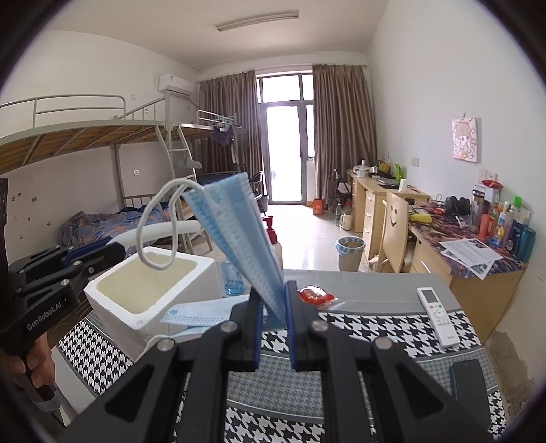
Checking the white remote at x=436, y=313 against point x=234, y=327, the one with less depth is point x=234, y=327.
Between point x=184, y=349 and the red packet at x=315, y=293, the one lying at greater depth is the red packet at x=315, y=293.
Looking through the camera, point x=199, y=248 is about 90.1 inches away.
As for the houndstooth cloth at x=374, y=333 and point x=422, y=99, the farther away is point x=422, y=99.
The estimated depth of point x=364, y=211 from the camera is 90.8 inches.
The difference in camera distance, point x=322, y=281 minus point x=408, y=305, is 4.9 inches.
The white remote at x=436, y=313 and the houndstooth cloth at x=374, y=333 sit about 5.8 inches from each other.
